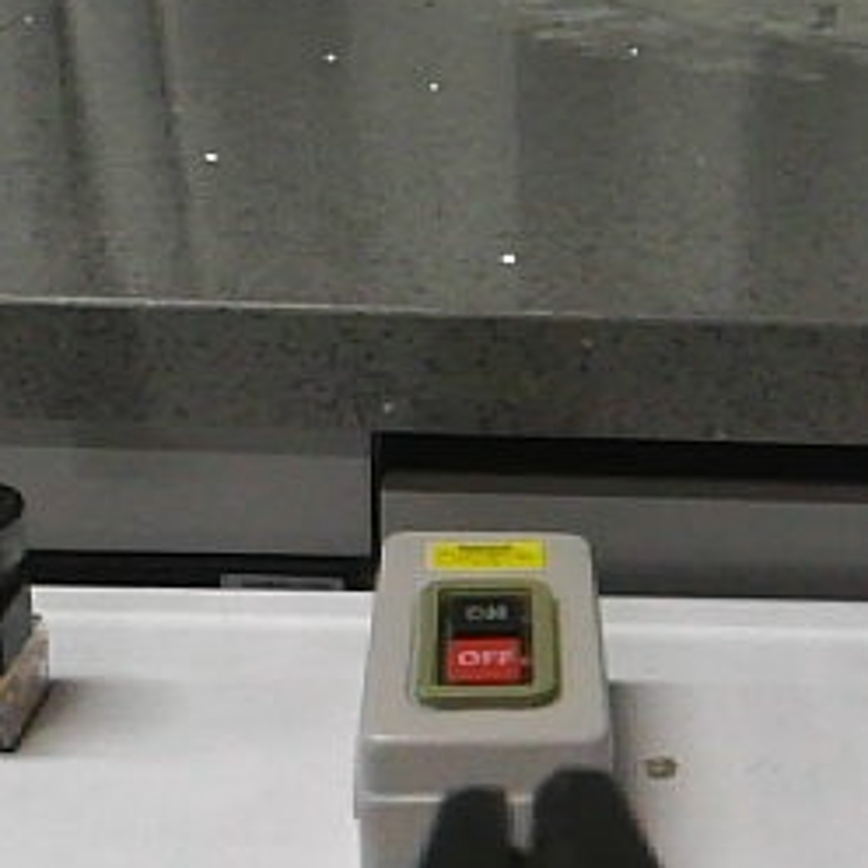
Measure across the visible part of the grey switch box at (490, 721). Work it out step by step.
Actual size ≈ 5.6 cm
Opposite edges: (362, 721), (610, 721)
Size in the image = 610 - 362 = 248 px
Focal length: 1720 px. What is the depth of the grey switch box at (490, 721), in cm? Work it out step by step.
Depth = focal length · actual size / size in the image = 1720 · 5.6 / 248 = 38.8 cm
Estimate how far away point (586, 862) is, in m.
0.098
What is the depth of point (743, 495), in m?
0.528
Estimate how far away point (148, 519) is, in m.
0.536
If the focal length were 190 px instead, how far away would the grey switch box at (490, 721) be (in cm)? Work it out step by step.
Depth = focal length · actual size / size in the image = 190 · 5.6 / 248 = 4.3 cm
